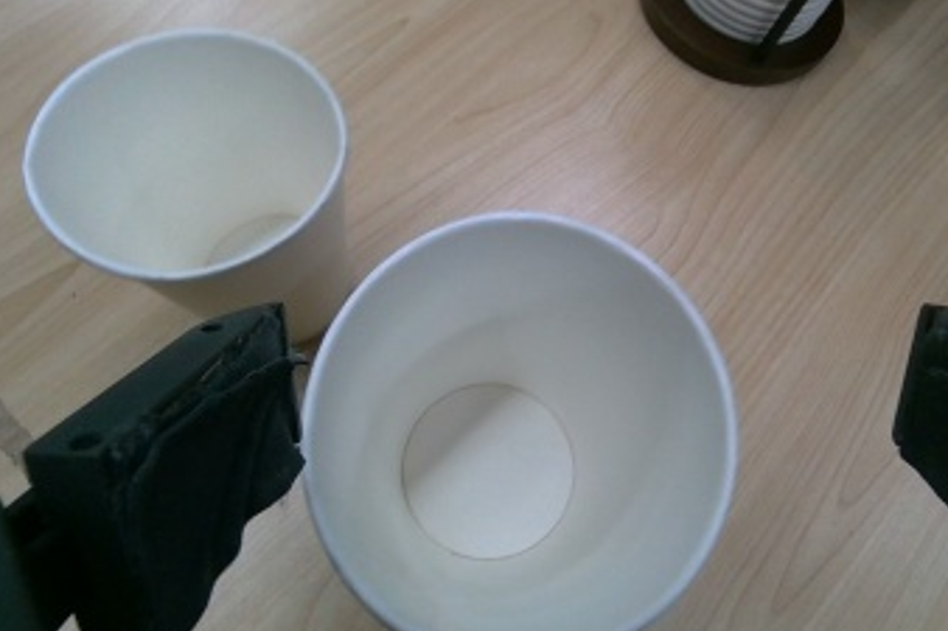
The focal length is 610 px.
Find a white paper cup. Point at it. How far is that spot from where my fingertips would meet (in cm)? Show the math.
Where the fingertips would meet: at (584, 354), depth: about 11.4 cm
White paper cup: at (183, 158), depth: about 19.2 cm
Ahead = object depth - fingertip depth = 19.2 - 11.4 = 7.8 cm
Right of the fingertips: about -12.0 cm
Down from the fingertips: about -5.7 cm
Total distance = sqrt(ahead^2 + right^2 + down^2) = sqrt(7.8^2 + (-12.0)^2 + (-5.7)^2) = 15.4 cm
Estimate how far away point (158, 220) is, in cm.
19.5
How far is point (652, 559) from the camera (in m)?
0.131
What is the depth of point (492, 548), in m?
0.213
